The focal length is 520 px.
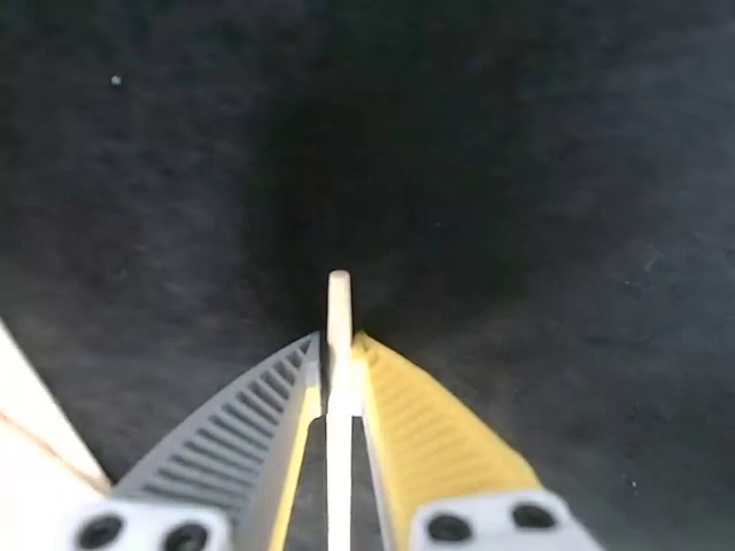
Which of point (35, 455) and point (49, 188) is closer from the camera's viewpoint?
point (49, 188)

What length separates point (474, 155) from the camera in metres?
0.107

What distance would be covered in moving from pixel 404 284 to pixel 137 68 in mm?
71

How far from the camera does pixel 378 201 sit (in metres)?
0.112

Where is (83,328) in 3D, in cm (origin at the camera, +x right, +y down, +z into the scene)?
(-6.6, 1.4, 12.7)

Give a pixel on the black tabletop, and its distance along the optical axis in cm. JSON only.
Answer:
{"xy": [551, 138], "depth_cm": 10.5}

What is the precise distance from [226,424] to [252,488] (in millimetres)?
16

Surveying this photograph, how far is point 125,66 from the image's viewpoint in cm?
10.0

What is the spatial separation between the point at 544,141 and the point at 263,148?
0.186 feet

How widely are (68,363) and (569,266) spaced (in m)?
0.124

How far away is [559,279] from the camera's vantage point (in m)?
0.121

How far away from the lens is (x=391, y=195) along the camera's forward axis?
11.1 cm

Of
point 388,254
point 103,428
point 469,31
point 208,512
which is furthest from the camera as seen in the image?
point 103,428

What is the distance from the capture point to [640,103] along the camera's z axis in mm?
102

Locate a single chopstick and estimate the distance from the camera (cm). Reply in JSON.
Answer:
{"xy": [339, 302], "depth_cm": 12.2}

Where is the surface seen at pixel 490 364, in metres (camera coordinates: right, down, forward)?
(0.034, 0.024, 0.132)

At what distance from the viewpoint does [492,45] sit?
9.8cm

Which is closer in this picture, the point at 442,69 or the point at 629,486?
the point at 442,69

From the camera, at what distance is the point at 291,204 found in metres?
0.112
